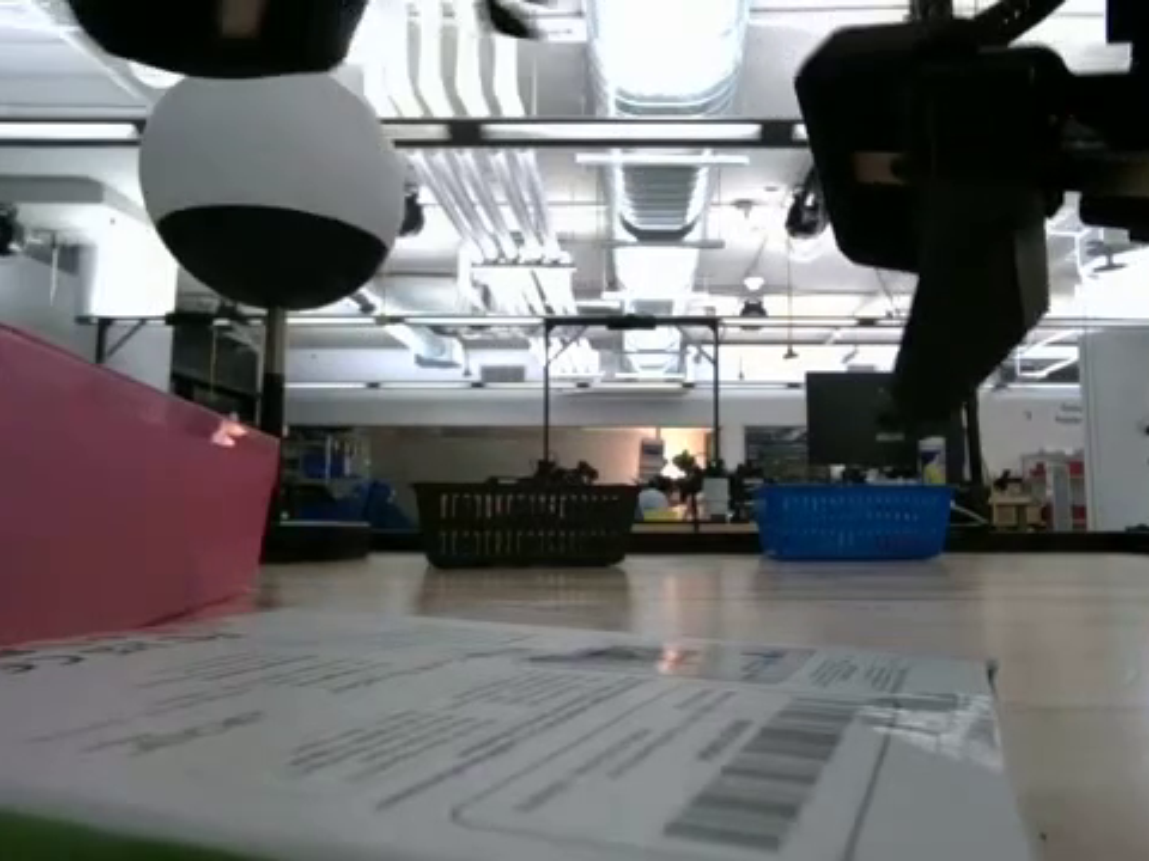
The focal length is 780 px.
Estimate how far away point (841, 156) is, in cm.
20.2
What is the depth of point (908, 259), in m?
0.210
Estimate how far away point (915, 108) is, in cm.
16.4
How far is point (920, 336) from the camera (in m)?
0.139
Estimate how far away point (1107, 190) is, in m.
0.165
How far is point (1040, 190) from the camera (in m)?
0.164
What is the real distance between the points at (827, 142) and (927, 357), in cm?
8.9
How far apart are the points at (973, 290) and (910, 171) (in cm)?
4.8
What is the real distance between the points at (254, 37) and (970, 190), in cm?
17.5
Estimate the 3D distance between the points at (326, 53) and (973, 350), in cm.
18.3
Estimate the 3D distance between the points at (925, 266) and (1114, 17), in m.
0.067
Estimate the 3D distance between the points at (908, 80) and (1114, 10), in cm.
4.0
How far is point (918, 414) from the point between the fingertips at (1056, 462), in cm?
2.4
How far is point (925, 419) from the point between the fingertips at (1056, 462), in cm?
2.4
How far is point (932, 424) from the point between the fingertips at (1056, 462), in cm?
2.5
